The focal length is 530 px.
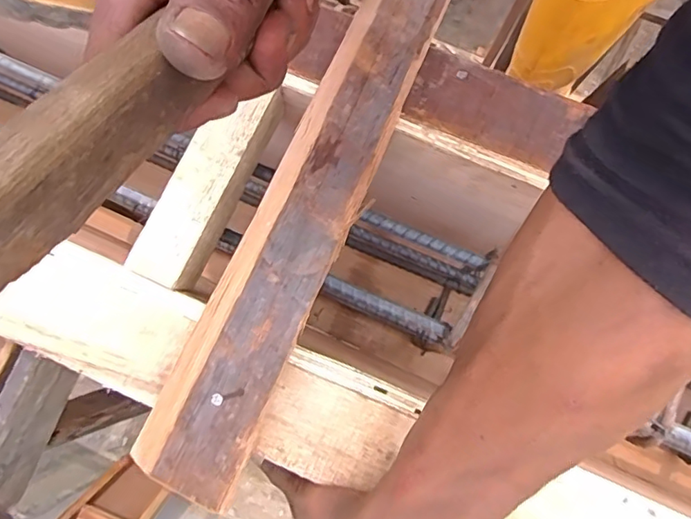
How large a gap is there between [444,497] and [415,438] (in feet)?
0.087

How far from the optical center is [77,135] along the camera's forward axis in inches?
4.63

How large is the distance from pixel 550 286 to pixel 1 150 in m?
0.176

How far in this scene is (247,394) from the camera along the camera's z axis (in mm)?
314

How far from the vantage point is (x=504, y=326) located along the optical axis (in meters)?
0.213

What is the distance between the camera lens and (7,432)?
2.115ft

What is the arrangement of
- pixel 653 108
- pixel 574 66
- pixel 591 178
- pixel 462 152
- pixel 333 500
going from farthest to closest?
pixel 574 66
pixel 462 152
pixel 333 500
pixel 591 178
pixel 653 108

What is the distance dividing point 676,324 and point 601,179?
0.053 meters

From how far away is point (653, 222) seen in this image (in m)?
0.168

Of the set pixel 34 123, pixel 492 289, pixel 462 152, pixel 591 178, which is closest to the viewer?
pixel 34 123

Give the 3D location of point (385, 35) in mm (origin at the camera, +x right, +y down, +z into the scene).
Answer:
(27, -148, 335)

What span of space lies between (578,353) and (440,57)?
238 mm

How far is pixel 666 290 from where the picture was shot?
0.537 feet

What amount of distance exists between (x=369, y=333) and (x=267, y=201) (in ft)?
1.059

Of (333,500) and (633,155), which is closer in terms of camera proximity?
(633,155)

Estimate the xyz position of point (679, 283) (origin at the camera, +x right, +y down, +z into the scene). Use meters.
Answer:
(0.101, 0.007, 0.161)

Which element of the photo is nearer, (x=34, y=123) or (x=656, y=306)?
(x=34, y=123)

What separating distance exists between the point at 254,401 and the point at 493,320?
15.5cm

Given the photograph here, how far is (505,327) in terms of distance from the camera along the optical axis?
213mm

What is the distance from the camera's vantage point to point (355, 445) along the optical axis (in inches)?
13.08

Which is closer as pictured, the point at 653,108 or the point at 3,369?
the point at 653,108

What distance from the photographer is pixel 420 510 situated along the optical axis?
9.82 inches

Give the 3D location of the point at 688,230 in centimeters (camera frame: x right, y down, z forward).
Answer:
(10.4, -0.9, 15.9)
